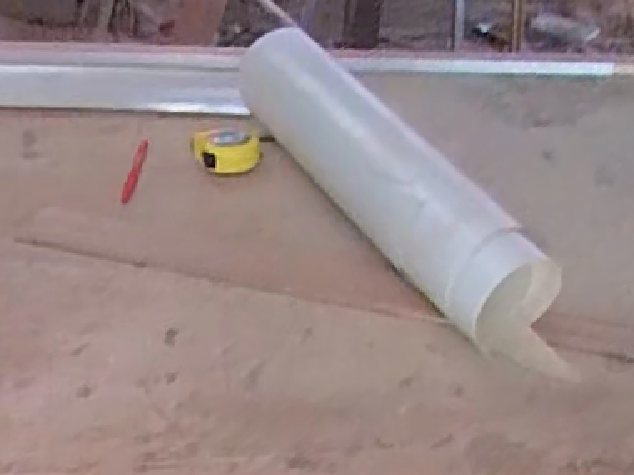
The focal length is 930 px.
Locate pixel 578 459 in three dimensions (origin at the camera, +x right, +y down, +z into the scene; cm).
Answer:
(17.8, 15.2, 63.4)

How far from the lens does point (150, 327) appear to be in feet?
2.438

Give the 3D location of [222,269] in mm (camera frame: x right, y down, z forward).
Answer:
(-84, 28, 825)

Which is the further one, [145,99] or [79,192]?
[145,99]

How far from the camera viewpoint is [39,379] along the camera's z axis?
2.253ft

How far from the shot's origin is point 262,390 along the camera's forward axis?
0.679 m

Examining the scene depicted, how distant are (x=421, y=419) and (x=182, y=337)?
0.201 metres

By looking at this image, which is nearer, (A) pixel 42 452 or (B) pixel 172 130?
(A) pixel 42 452

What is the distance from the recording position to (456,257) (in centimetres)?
74.0

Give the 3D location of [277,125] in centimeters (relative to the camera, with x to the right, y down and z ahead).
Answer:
(-4.7, -13.3, 111.3)

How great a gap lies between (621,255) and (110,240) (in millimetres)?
475

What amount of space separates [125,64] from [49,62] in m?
0.100

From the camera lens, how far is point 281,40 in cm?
105.4

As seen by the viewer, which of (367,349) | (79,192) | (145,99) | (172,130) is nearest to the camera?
(367,349)

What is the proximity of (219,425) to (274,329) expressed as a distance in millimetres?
120

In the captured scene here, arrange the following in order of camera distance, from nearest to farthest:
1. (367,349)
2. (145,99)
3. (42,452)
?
1. (42,452)
2. (367,349)
3. (145,99)

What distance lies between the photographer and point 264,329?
2.435 ft

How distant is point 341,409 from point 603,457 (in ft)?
0.602

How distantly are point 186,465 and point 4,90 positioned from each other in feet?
2.687

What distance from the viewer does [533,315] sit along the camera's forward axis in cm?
74.1

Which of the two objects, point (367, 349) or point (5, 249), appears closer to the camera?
point (367, 349)

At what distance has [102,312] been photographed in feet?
2.486

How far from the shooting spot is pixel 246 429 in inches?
25.08
